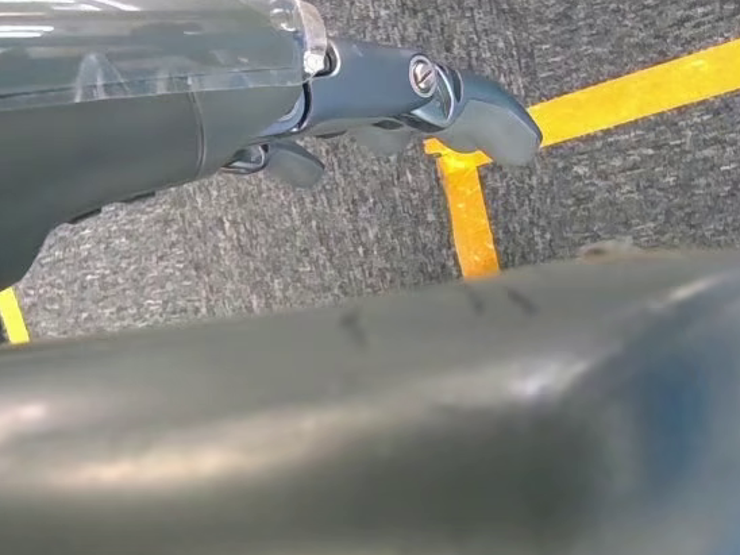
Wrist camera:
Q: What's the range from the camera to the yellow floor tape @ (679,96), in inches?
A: approx. 20.1 in
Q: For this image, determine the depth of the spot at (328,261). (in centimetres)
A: approx. 66.1 cm
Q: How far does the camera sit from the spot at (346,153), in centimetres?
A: approx. 63.1 cm
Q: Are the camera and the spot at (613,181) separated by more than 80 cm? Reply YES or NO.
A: NO
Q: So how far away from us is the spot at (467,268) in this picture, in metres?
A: approx. 0.608 m
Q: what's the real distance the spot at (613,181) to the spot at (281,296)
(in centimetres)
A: approx. 38.1 cm
